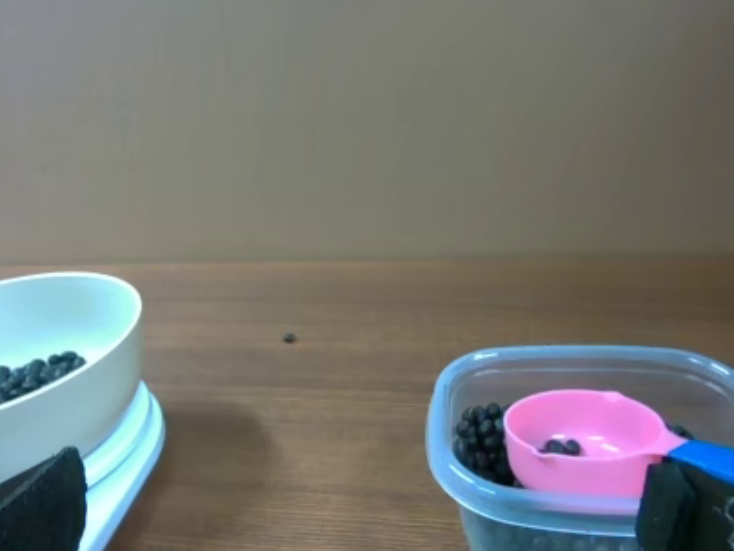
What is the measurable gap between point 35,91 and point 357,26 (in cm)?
34.5

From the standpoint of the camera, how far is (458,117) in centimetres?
56.8

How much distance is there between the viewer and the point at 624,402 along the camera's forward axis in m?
0.30

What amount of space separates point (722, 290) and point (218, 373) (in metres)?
0.45

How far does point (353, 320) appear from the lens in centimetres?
52.2

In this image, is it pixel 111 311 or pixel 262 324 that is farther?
pixel 262 324

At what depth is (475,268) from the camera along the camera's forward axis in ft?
1.97

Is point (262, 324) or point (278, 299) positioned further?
point (278, 299)

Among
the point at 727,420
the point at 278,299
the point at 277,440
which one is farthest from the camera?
the point at 278,299

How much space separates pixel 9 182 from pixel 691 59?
713mm

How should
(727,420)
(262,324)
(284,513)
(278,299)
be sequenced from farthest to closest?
(278,299) > (262,324) > (284,513) > (727,420)

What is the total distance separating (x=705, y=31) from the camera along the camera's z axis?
0.51m

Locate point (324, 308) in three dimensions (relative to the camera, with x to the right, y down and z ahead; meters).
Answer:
(-0.039, 0.030, 0.547)

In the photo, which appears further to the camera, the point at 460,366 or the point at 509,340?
the point at 509,340

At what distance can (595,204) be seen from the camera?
1.933 feet

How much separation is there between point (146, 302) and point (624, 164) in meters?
0.49

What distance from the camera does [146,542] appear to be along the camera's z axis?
320 millimetres

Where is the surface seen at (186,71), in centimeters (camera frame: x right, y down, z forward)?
(-17.9, -20.2, 58.2)

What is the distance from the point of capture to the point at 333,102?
57.8cm

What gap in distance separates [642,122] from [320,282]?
13.55 inches

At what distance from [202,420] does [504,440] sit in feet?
0.71

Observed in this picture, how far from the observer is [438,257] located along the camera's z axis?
636mm

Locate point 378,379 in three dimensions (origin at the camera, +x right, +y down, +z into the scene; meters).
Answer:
(0.009, 0.077, 0.442)
